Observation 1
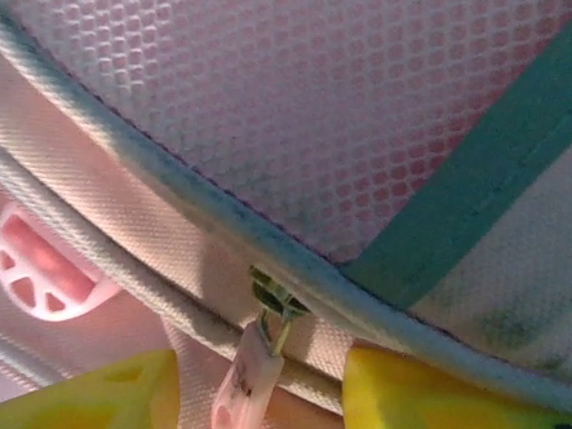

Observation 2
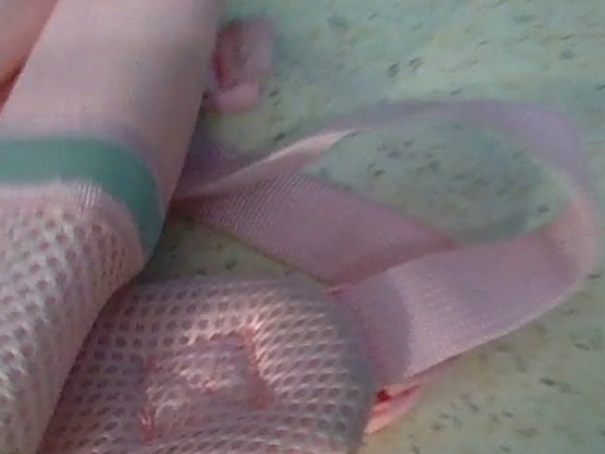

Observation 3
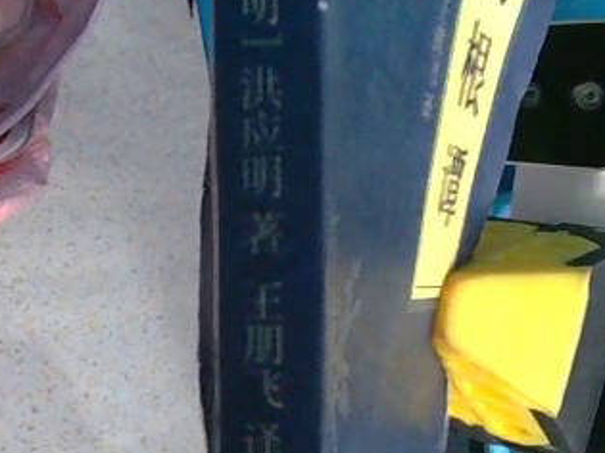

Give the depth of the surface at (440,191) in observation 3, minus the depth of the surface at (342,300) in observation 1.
7.6cm
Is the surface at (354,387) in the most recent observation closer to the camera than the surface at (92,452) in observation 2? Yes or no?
yes
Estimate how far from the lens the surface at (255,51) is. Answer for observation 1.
7.1cm
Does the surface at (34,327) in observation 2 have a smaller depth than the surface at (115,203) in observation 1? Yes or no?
no
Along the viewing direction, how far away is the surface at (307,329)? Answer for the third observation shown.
5.8cm
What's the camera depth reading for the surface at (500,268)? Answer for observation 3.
16.8cm
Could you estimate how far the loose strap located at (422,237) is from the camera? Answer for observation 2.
18.5cm
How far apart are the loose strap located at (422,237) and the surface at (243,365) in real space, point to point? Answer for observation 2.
5.7cm
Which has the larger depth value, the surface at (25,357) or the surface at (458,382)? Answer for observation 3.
the surface at (25,357)
